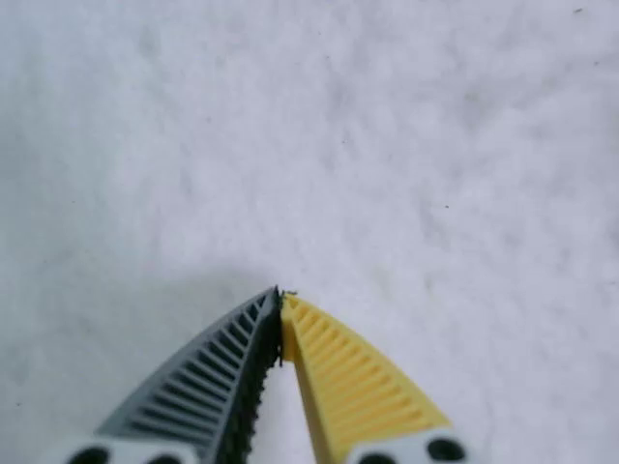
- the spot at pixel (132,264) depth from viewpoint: 0.141 meters
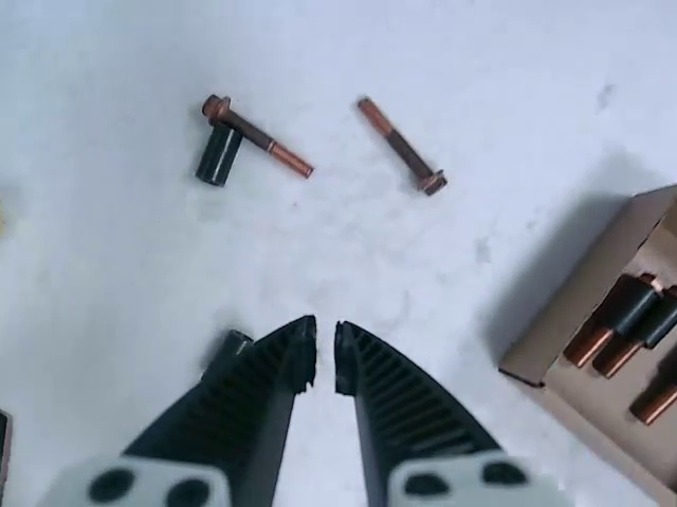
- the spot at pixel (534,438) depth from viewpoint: 0.286 meters
